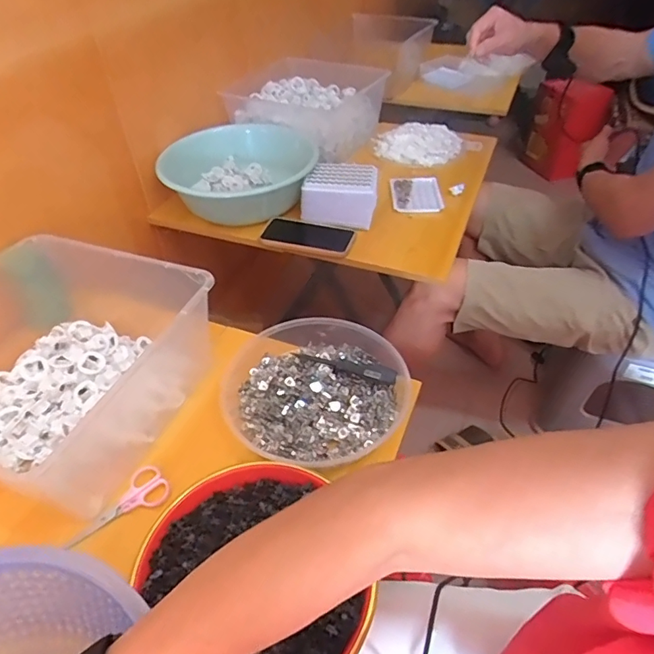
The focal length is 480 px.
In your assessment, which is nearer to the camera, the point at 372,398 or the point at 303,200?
the point at 372,398

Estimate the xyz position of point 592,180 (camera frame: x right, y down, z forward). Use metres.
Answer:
(0.474, -0.262, 0.864)

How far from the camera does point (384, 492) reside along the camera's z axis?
246mm

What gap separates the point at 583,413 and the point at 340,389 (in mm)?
713

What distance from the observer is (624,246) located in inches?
32.65

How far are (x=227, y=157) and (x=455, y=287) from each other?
0.549 m

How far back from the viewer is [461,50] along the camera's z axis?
4.333 ft

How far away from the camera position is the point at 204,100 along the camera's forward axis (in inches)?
39.39

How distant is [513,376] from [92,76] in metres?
1.180

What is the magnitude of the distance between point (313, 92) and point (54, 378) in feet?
2.717

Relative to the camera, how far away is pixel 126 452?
556 millimetres

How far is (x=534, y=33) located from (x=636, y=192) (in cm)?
32.5

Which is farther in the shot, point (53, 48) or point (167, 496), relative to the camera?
point (53, 48)

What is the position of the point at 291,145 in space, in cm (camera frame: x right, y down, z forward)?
(-7.2, -36.6, 97.4)

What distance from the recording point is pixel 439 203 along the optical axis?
93.7cm

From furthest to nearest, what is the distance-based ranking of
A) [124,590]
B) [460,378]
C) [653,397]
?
1. [460,378]
2. [653,397]
3. [124,590]

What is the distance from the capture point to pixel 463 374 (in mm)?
1282

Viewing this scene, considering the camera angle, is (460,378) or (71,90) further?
(460,378)

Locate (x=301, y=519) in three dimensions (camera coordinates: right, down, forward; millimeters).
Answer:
(-14, 104, 262)

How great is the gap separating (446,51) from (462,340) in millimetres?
817

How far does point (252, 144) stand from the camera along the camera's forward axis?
99.4cm

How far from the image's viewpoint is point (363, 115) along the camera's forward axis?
1.095 meters

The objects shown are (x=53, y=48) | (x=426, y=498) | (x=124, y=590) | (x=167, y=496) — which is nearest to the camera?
(x=426, y=498)
